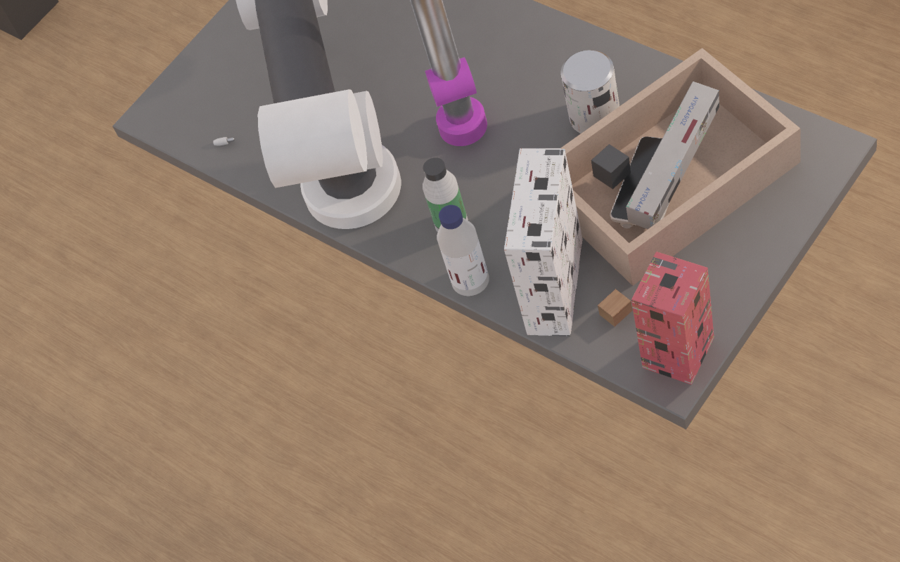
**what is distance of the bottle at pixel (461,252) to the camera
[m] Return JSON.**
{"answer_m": 2.19}

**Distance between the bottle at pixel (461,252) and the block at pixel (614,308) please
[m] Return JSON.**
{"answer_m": 0.21}

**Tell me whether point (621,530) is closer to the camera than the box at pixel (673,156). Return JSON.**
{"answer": false}

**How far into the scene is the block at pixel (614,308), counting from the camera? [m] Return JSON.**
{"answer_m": 2.19}

